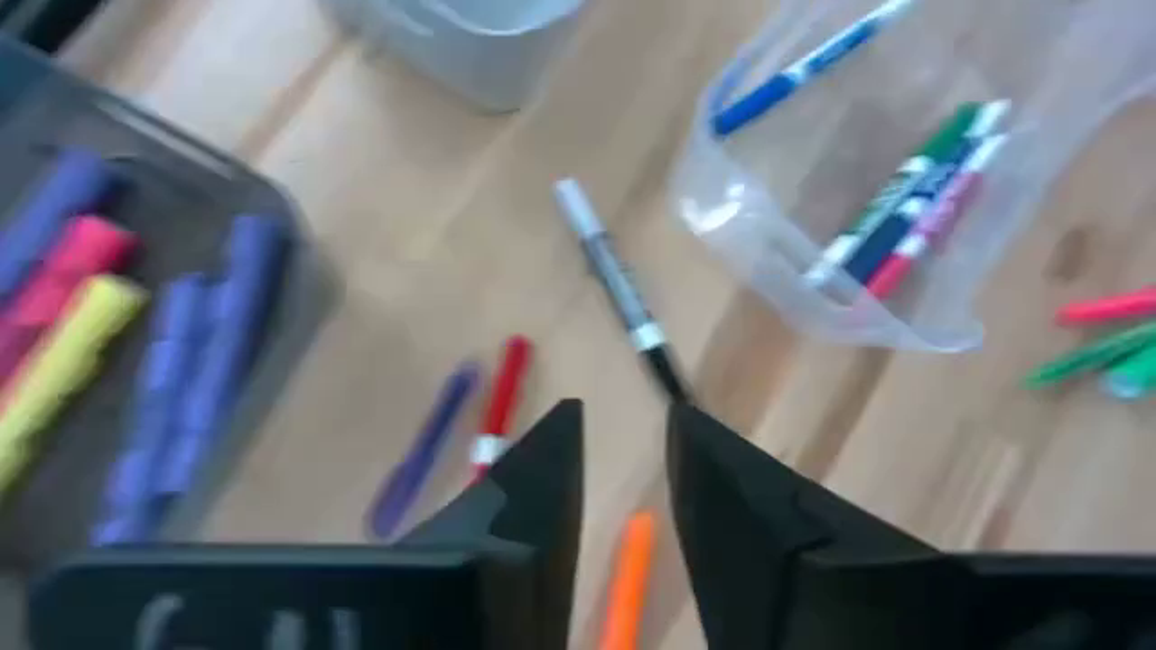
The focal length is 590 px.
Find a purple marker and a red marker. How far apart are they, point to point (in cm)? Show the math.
Purple marker: at (259, 237), depth ≈ 25.0 cm
Red marker: at (512, 371), depth ≈ 26.3 cm
Offset across the image ≈ 12.2 cm
Depth offset = 26.3 − 25.0 = 1.3 cm
Total distance = √(offset across the image² + depth offset²) = √(12.2² + 1.3²) = 12.3 cm
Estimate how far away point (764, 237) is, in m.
0.233
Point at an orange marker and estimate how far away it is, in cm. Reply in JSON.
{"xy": [627, 589], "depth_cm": 26.0}
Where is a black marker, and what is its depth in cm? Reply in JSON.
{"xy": [643, 331], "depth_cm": 27.2}
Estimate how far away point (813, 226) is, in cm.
30.0
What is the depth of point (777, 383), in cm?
28.9
